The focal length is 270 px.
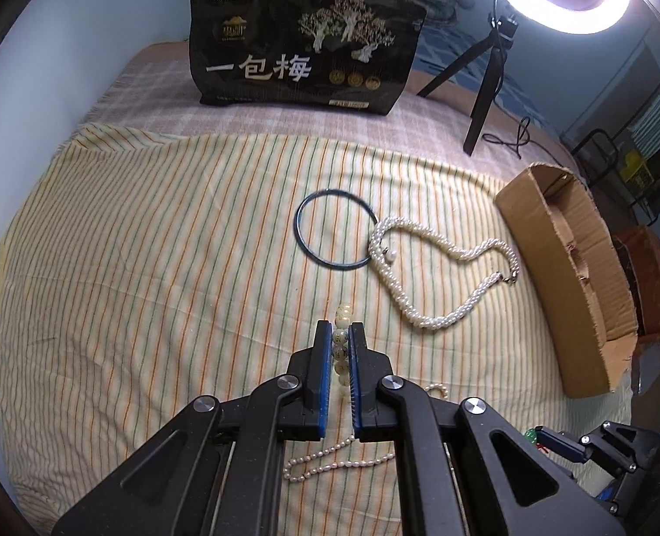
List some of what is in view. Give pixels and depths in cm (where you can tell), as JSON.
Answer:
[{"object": "cream bead bracelet", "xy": [342, 335]}, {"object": "tripod", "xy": [485, 87], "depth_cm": 24.0}, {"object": "striped cloth", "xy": [141, 257], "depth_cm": 16.6}, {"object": "black printed bag", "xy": [306, 52], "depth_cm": 20.9}]

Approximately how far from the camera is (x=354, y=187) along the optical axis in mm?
228

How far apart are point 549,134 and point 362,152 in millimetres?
656

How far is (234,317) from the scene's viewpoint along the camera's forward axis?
0.553 ft

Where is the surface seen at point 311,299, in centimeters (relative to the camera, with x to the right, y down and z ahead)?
(-1.3, 2.2, 18.4)

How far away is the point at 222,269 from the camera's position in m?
0.179

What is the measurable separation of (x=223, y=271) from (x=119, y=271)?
0.288ft

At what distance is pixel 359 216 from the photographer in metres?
0.218

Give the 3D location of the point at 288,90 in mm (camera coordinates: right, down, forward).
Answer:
(-47, -192, 245)

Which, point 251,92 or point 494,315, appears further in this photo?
point 251,92

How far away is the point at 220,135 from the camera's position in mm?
218

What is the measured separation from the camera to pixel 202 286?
17.1cm

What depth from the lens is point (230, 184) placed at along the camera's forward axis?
20.6 cm

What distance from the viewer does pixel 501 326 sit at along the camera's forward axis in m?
0.202

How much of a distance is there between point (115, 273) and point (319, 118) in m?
0.248

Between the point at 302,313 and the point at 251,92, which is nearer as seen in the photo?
the point at 302,313

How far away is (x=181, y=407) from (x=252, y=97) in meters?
0.299

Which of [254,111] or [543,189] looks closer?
[254,111]
